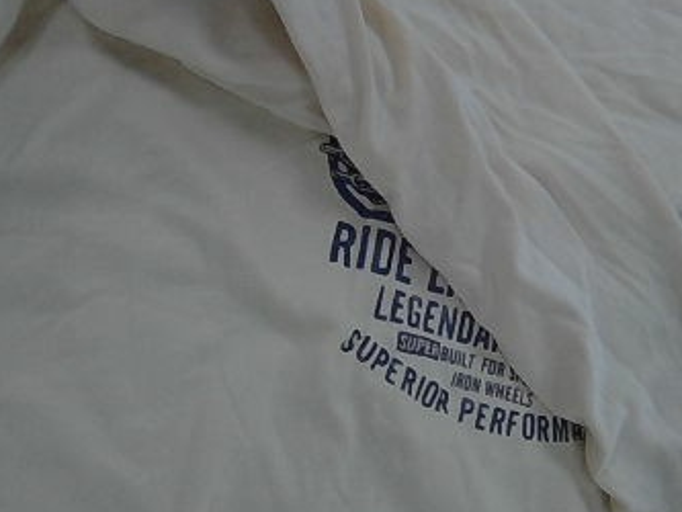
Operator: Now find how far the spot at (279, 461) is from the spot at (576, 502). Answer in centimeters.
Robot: about 12 cm
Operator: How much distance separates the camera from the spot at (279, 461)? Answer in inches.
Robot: about 13 in
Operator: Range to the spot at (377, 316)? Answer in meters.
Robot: about 0.35 m
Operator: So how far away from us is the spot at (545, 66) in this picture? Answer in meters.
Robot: about 0.39 m
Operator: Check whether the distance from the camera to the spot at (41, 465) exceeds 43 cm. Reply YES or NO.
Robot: NO
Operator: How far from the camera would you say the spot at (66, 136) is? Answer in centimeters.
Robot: about 32 cm
